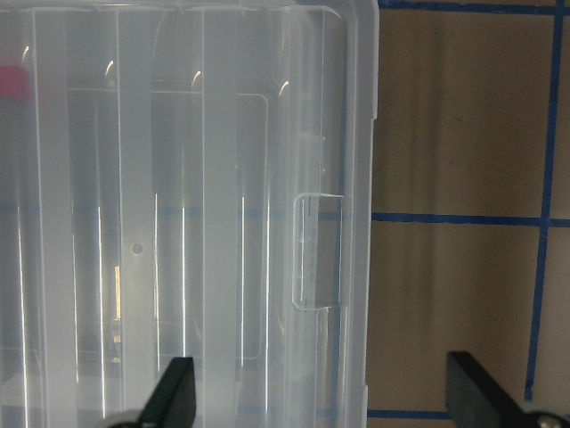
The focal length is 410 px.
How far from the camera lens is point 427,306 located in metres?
0.49

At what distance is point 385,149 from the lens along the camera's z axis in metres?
0.48

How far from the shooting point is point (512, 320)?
494 mm

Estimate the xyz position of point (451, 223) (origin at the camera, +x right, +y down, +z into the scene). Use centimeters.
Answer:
(19.3, 1.1, 48.5)

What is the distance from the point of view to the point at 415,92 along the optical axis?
47.2cm

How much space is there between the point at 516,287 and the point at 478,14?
0.32 metres

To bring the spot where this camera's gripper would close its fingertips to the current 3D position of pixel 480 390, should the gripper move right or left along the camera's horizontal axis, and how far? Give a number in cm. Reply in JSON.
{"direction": "right", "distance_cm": 4.4}

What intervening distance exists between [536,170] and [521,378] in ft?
0.82

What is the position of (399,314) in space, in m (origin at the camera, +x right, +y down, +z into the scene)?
(0.134, 0.119, 0.494)

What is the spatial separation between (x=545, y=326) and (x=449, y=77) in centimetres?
31.8

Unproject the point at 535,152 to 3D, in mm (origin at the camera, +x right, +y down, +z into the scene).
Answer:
(288, -71, 478)

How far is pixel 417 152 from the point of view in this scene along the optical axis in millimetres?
478

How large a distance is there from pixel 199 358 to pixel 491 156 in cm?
39.9

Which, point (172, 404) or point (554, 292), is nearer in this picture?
point (172, 404)

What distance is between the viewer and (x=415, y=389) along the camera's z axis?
501 millimetres

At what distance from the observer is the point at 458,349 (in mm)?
497

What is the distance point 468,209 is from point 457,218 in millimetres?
17

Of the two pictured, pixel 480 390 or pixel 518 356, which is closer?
pixel 480 390

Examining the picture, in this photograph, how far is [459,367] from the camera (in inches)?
5.26

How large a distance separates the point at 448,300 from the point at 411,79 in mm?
260

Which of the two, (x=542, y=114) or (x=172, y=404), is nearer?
(x=172, y=404)

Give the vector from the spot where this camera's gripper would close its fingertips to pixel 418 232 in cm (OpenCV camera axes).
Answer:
(14.2, -3.6, 32.5)

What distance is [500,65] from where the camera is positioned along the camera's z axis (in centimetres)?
46.9

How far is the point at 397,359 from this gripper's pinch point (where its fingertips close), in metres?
0.38

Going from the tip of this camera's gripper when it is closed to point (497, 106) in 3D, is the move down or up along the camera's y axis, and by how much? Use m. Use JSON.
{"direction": "up", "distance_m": 0.181}
